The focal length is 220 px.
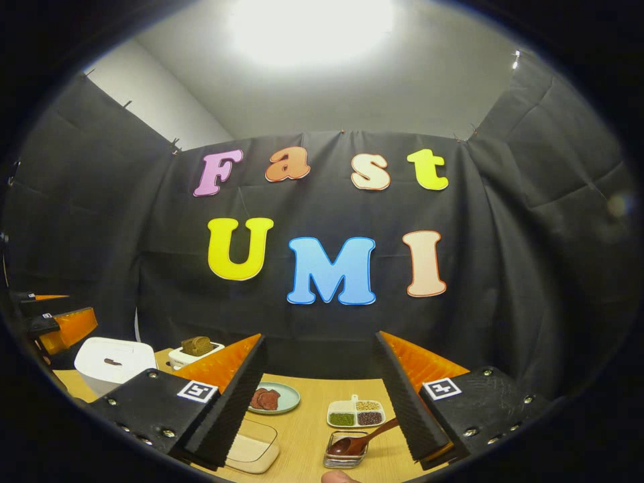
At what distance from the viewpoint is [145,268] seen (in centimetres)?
91.0

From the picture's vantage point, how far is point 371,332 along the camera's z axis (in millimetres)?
763

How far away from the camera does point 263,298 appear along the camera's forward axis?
854mm

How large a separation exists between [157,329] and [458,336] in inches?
56.76

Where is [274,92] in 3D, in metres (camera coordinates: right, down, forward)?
(-0.565, -2.038, 1.947)

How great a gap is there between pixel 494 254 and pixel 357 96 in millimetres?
2379

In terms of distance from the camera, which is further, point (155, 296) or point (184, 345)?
point (155, 296)

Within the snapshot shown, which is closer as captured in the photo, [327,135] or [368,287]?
[368,287]

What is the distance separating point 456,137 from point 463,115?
1.55 metres

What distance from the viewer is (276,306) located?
840mm

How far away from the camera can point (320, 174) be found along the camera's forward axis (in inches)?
40.08

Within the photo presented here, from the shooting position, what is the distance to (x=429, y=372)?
8.0 centimetres

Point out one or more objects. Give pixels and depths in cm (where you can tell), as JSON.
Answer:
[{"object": "rice cooker", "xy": [112, 362]}, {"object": "green plate", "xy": [292, 398], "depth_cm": 49.0}, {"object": "small metal holder", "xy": [345, 460]}, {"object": "wooden table", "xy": [310, 429]}]

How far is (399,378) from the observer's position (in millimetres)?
81

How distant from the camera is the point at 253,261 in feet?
2.96

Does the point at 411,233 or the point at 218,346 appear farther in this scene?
the point at 411,233

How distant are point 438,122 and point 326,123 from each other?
1511 mm

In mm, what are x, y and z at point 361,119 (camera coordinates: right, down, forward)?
(518, -1802, 2351)
